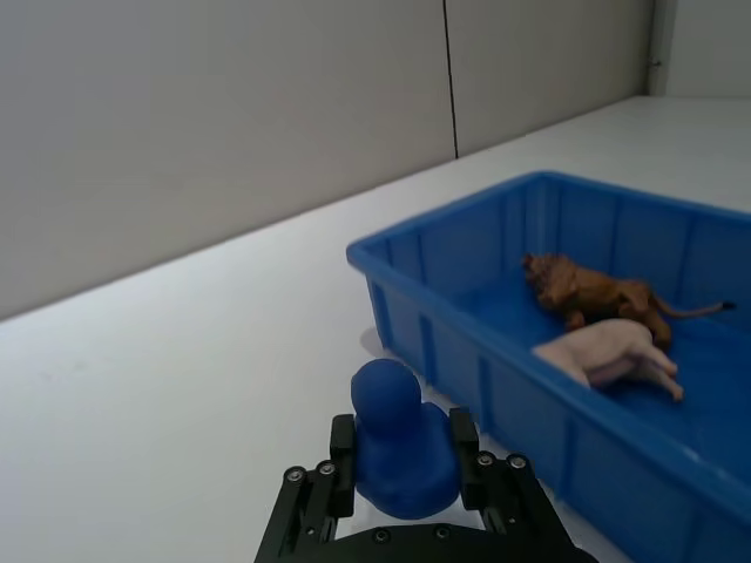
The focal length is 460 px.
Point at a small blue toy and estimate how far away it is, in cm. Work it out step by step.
Pixel: (400, 438)
Opposite edges: (357, 441), (450, 436)
Size in pixels = √((450 − 357)² + (441 − 436)²) = 93 px
Physical size ≈ 3.4 cm
Depth = focal length × physical size / size in pixels = 460 × 3.4 / 93 = 16.8 cm
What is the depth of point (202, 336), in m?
0.349
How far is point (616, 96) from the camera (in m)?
0.811
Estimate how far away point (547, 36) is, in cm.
67.9
